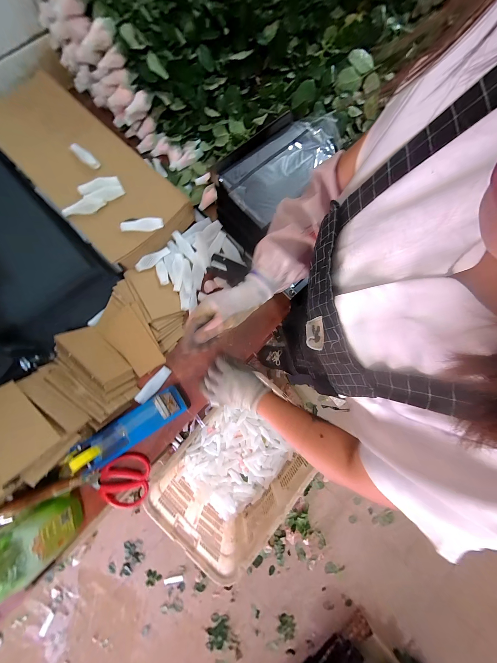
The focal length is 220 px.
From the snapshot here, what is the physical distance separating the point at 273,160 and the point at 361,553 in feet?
5.79

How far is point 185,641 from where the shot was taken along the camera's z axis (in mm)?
1032

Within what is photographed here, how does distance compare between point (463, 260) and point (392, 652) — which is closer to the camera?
point (463, 260)

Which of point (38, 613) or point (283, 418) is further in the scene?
point (38, 613)

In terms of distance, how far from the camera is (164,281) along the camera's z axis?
0.52 m

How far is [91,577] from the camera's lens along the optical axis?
1.10m

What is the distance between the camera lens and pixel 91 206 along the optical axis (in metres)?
0.48

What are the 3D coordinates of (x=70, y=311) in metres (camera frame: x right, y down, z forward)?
(-0.368, -0.042, 0.464)

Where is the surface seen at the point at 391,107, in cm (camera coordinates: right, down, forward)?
(15.4, -24.1, 24.2)

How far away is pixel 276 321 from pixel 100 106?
2.405 ft

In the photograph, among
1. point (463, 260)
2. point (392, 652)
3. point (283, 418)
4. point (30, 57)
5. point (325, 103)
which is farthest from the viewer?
point (392, 652)

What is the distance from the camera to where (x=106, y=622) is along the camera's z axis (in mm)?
1057

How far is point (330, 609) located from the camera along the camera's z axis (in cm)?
108.3

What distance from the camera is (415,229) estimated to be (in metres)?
0.19

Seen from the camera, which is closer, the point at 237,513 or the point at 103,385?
the point at 103,385

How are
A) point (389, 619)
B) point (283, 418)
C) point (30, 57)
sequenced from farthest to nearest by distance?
point (389, 619) → point (30, 57) → point (283, 418)

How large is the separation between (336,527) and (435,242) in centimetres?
151.2

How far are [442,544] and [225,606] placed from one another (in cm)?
142.1

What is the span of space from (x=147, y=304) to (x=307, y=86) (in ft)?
1.92

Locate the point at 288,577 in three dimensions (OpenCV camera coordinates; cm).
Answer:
(19.8, 121.9, 111.4)

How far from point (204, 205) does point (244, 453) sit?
3.445 feet

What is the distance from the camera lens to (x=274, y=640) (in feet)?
3.45

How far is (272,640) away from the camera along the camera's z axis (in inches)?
41.41
